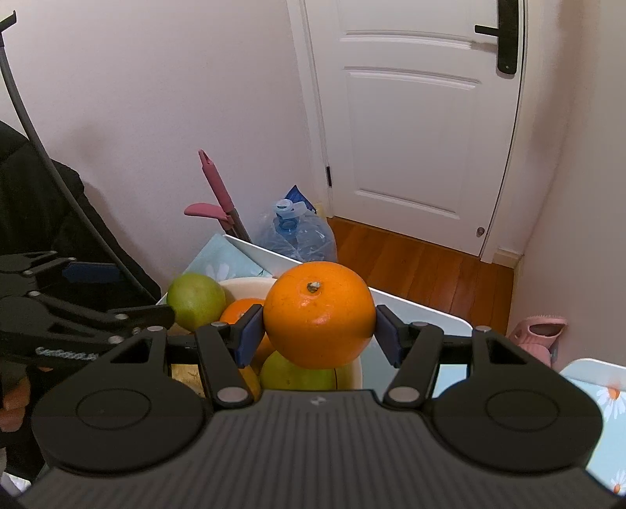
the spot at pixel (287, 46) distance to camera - 90.3cm
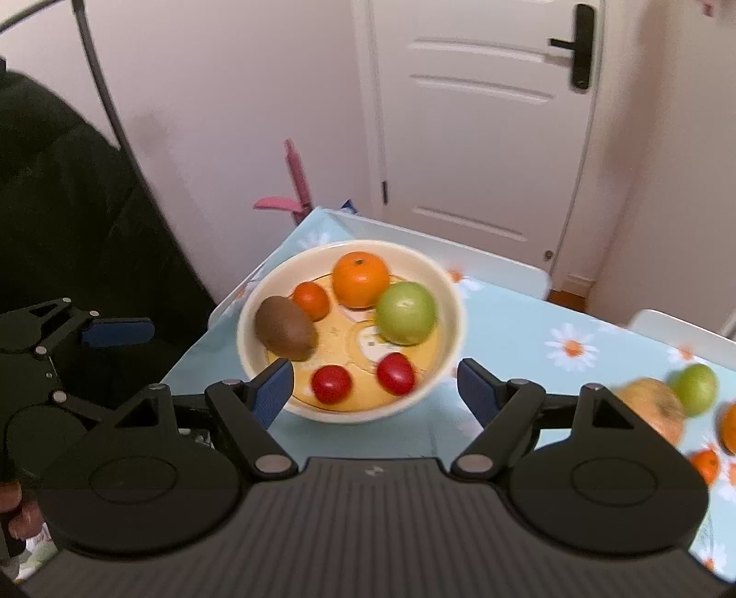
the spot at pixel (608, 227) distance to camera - 99.8cm
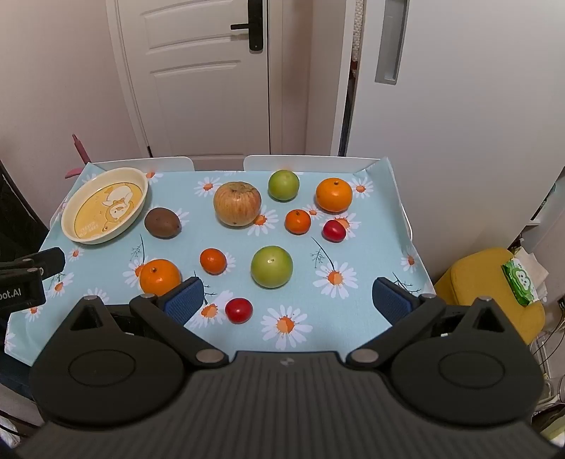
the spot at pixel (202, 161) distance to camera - 152.2cm
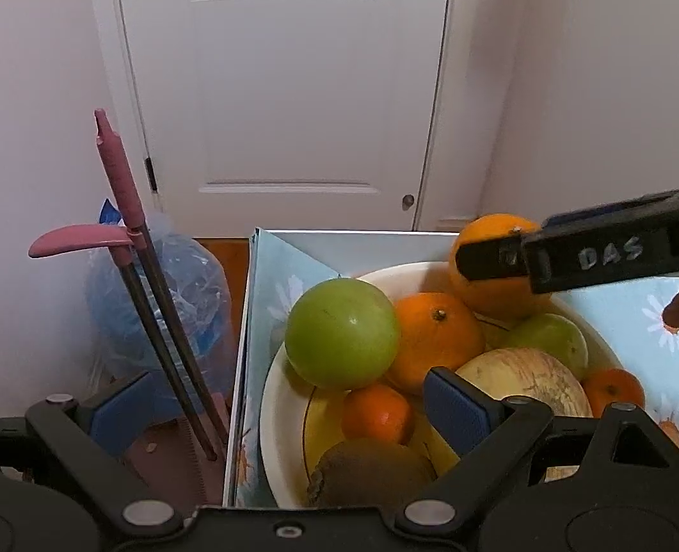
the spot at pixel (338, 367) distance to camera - 20.2cm
